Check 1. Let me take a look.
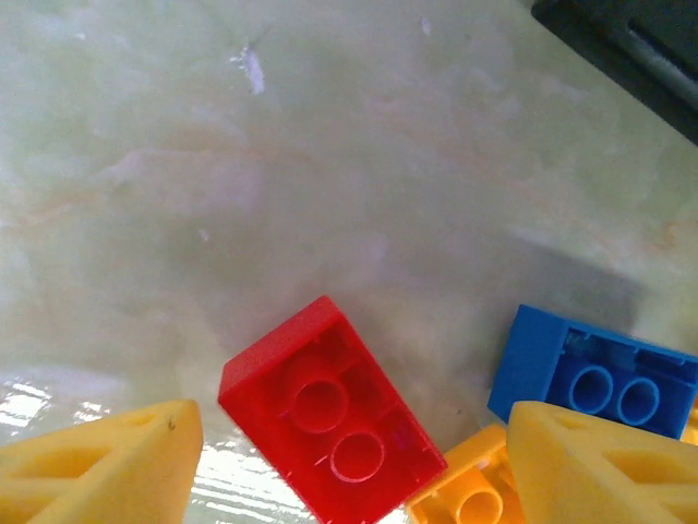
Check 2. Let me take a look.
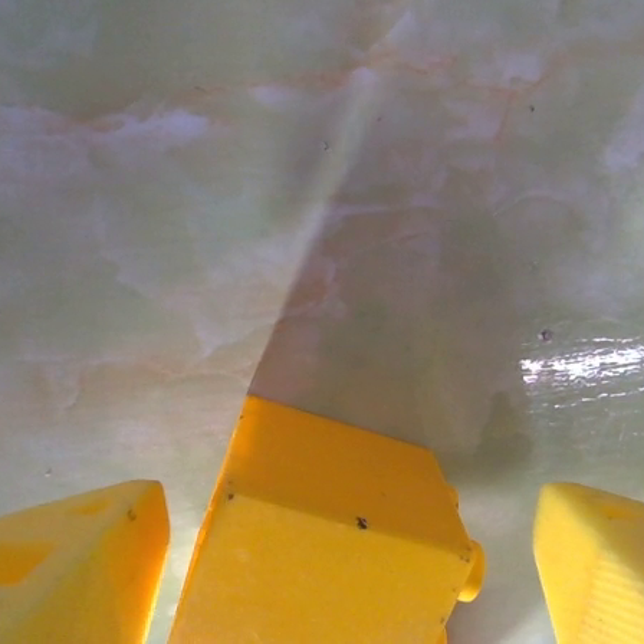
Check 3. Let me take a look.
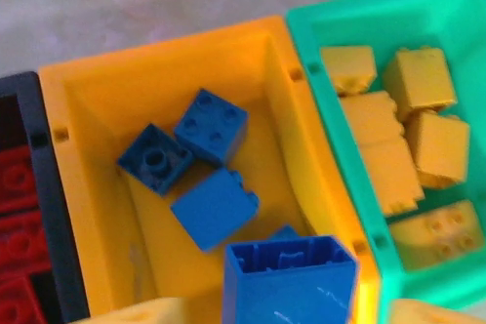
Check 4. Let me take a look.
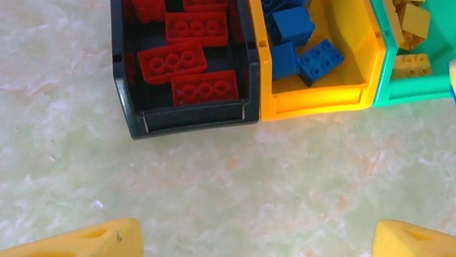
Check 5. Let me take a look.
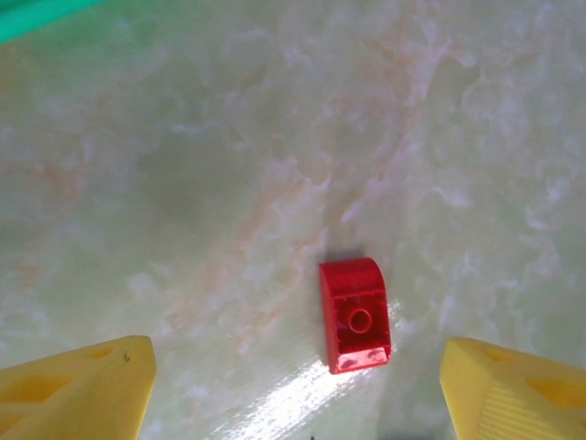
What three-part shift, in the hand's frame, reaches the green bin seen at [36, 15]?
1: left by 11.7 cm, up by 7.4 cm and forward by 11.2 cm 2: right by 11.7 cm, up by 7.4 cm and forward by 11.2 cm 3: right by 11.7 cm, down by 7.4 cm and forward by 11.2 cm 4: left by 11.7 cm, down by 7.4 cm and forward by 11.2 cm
1
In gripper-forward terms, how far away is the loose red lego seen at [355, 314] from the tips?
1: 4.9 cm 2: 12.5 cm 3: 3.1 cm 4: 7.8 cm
4
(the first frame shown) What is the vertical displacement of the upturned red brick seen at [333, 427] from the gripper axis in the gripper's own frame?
Down by 0.6 cm.
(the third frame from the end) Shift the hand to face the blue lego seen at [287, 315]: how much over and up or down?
Right by 0.0 cm and down by 0.2 cm.
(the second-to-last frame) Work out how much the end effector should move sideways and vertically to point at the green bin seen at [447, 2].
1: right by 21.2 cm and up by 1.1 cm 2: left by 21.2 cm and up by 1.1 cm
1
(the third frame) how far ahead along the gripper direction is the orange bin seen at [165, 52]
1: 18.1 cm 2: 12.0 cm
2
